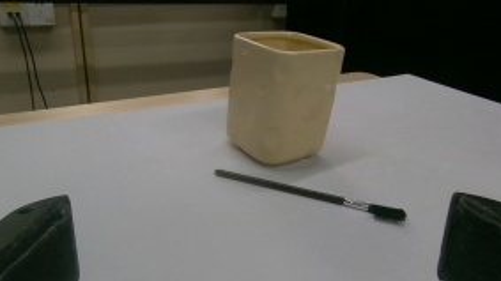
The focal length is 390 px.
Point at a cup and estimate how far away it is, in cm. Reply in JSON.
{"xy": [285, 62], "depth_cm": 31.1}
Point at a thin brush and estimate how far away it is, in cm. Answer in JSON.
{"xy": [383, 212], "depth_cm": 30.8}
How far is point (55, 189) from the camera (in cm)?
31.0
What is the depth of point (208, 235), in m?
0.27
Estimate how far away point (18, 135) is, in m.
0.39
